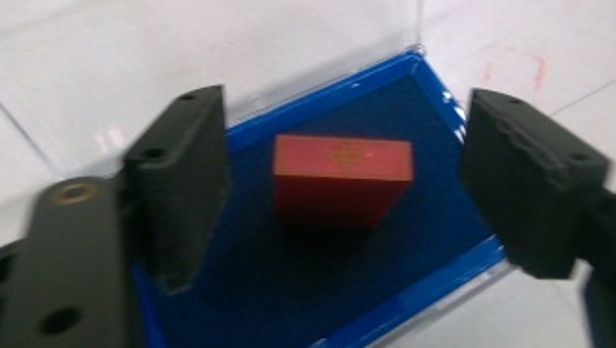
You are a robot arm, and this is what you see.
The small red block at column 343, row 179 appears at a camera distance of 3.9 inches.
Taking depth into account, the box at column 295, row 307 and the lid at column 191, row 33 are 4.9 inches apart.
Looking at the lid at column 191, row 33 and the box at column 295, row 307, the one further back is the lid.
A string stretched from the surface at column 442, row 31 to the small red block at column 343, row 179 would measure 4.9 inches.
The distance separating the surface at column 236, row 99 and the surface at column 388, row 307 is roughly 3.9 inches.
The actual distance between the surface at column 115, row 86 and the surface at column 409, row 314 is close to 5.5 inches.
The actual distance between the surface at column 354, row 4 and the surface at column 398, row 19 is close to 0.9 inches.
Measured from the camera, the farther of the surface at column 115, row 86 and the surface at column 388, row 307 is the surface at column 115, row 86.
